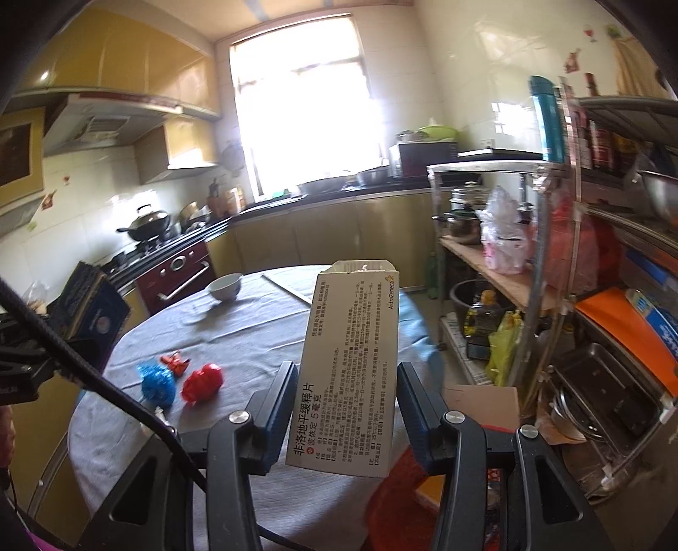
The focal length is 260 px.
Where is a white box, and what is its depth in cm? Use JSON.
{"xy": [344, 404], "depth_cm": 10.6}
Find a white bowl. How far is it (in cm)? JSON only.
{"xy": [224, 288], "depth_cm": 66.9}
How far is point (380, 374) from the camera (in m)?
0.11
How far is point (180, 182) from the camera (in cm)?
174.4
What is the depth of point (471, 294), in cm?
105.5
